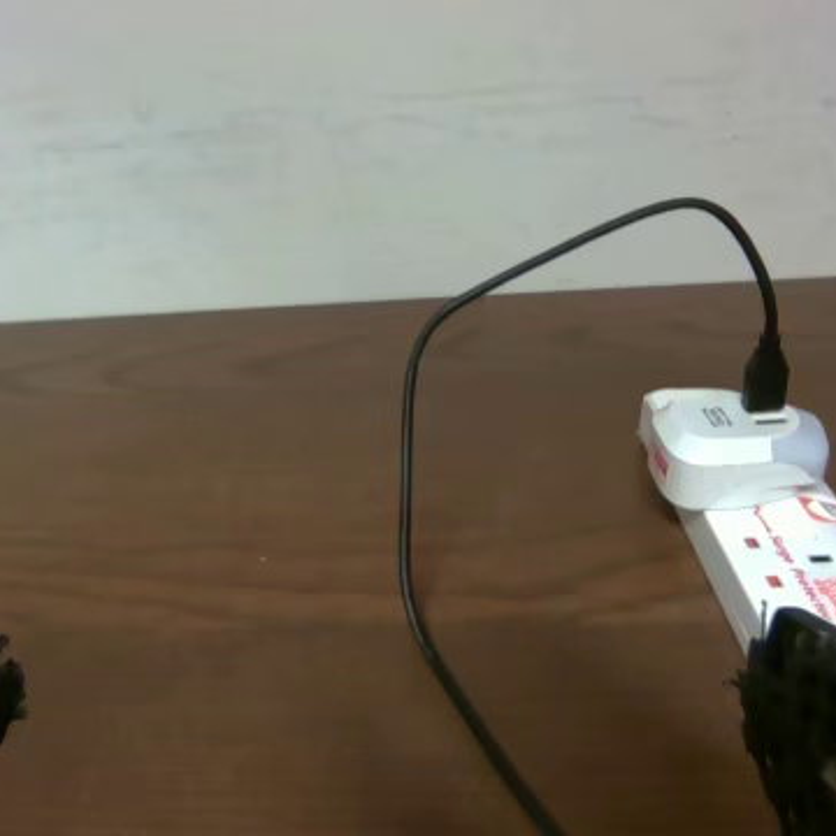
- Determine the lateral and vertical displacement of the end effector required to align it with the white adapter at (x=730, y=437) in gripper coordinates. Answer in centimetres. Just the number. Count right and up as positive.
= (15.6, -7.2)
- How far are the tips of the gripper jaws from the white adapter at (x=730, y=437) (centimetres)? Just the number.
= 27.8
